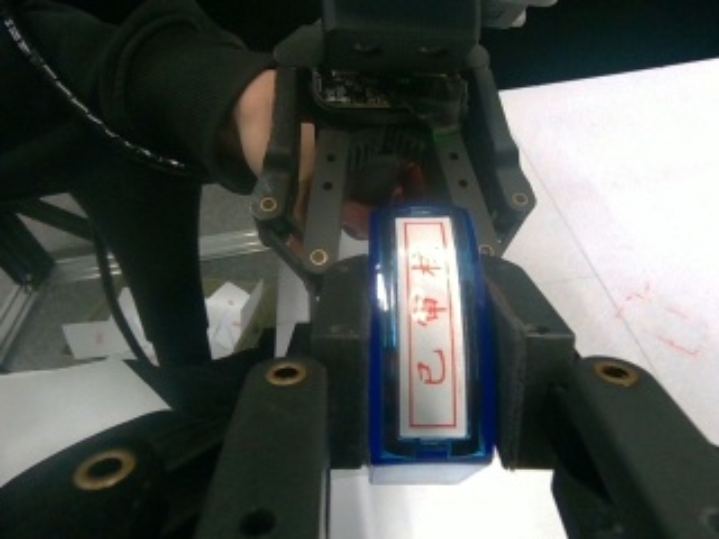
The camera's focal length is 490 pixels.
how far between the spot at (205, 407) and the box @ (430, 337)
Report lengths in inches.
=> Roughly 11.0 in.
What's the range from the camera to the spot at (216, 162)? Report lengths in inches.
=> Around 9.8 in.
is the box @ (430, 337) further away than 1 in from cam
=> yes
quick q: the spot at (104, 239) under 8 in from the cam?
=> no
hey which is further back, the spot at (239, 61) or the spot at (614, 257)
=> The spot at (614, 257), by depth.
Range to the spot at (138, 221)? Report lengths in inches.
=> The spot at (138, 221) sits about 15.2 in away.
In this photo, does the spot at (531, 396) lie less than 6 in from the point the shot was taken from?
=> yes
